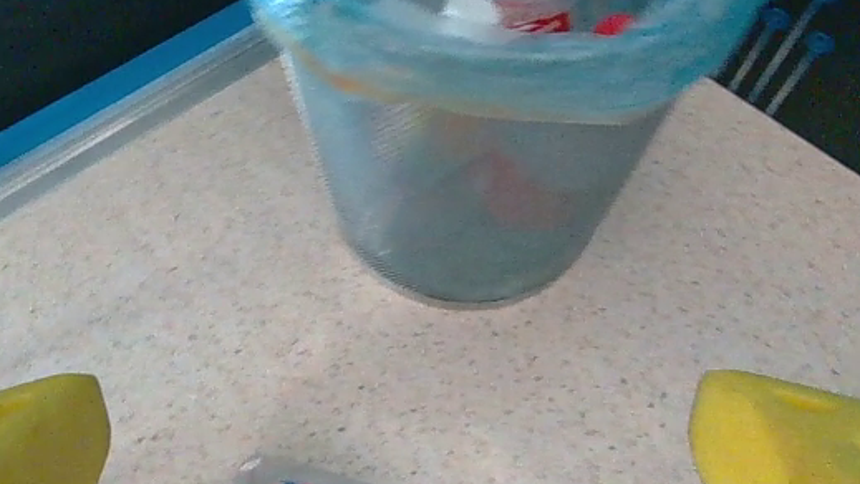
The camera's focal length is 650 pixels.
The gripper needs to line up with the bin near 468,191; what side-to-side move does that take? I need it in centimeters. Return JSON. Use signs: + is right.

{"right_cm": 3.7}

How far ahead along the tool axis is the bin near 468,191 from the TCP? I need it in centimeters. Return JSON.

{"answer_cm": 21.3}

